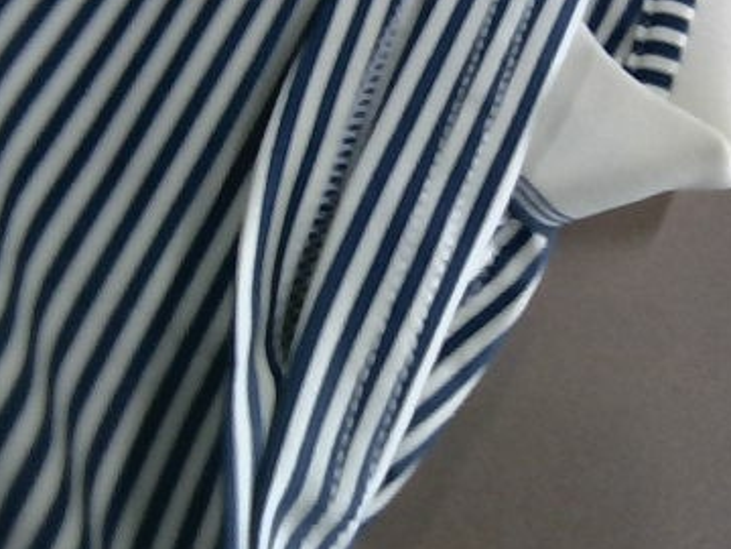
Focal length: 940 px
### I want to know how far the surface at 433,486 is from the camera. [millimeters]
174 millimeters or so.

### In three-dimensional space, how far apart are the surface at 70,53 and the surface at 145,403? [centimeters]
Best guess: 5.9 centimeters.

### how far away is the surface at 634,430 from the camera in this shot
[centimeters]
Its depth is about 18.9 centimeters.

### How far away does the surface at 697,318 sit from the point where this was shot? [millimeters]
Estimated at 199 millimeters.

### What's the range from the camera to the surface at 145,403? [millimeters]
I'd estimate 153 millimeters.

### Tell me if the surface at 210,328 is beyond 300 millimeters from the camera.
No.

